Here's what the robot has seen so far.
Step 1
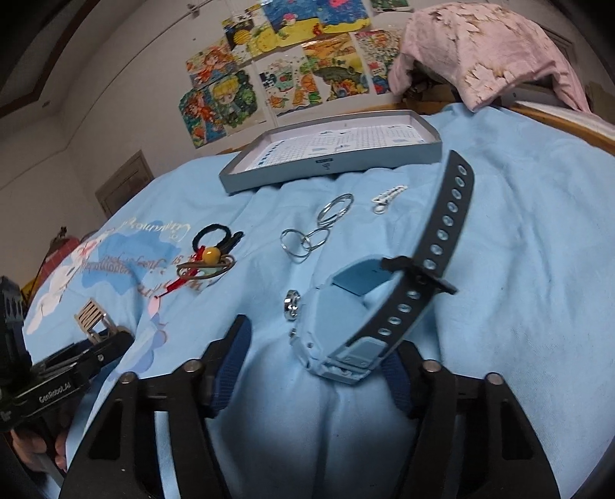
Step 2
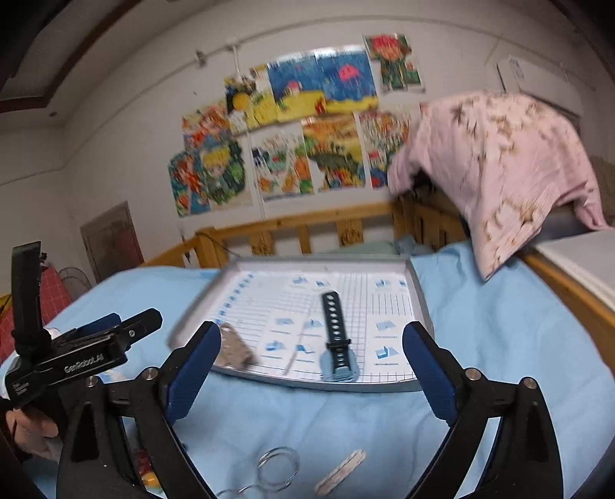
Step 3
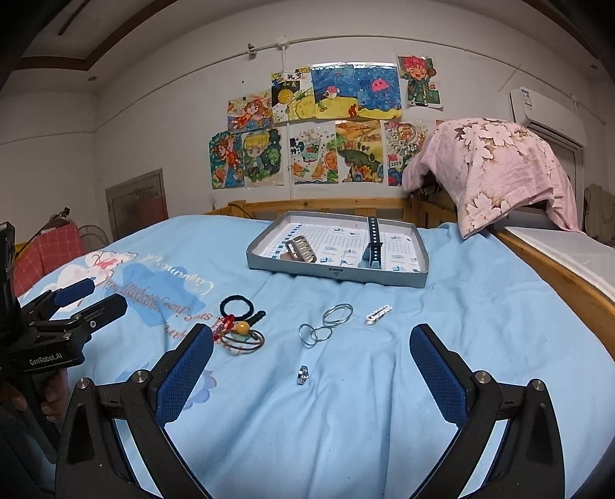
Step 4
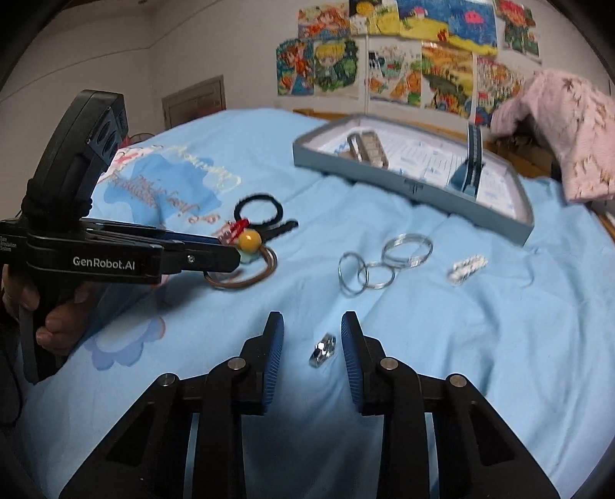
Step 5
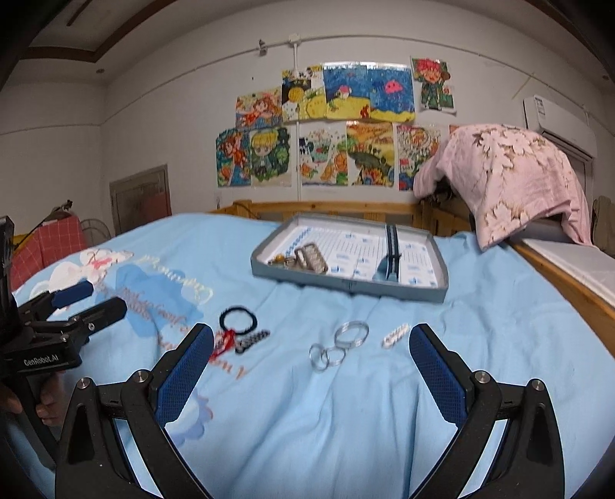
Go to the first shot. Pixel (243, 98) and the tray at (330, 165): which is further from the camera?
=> pixel (243, 98)
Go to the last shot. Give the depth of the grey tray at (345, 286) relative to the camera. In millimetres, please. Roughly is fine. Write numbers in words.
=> three hundred seventy-five millimetres
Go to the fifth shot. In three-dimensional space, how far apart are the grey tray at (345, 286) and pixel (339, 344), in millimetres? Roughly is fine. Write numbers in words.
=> one hundred twenty-one millimetres
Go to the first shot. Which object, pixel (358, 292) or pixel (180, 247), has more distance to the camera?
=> pixel (180, 247)
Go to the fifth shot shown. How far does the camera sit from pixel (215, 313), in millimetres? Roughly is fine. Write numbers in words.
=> three hundred thirty-three millimetres
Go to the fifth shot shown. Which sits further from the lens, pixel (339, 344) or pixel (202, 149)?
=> pixel (202, 149)
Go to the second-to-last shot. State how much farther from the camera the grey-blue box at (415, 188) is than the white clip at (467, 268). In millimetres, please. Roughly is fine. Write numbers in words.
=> eighty-six millimetres
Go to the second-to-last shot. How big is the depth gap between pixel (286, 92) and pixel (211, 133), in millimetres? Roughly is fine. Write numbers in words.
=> seven hundred fifty-nine millimetres
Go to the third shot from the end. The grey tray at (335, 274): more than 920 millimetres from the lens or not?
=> no
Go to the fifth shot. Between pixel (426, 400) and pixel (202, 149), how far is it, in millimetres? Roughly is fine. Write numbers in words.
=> one thousand six hundred seventy millimetres
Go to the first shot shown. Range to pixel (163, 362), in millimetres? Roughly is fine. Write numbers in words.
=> one hundred ten millimetres
